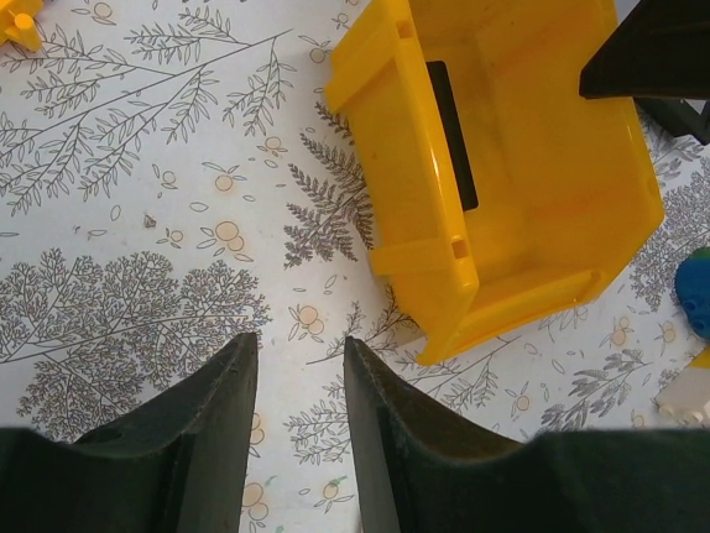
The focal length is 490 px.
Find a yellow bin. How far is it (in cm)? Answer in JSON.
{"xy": [565, 182], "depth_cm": 25.8}
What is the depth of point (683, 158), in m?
0.34
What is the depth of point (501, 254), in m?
0.29
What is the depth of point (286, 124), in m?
0.25
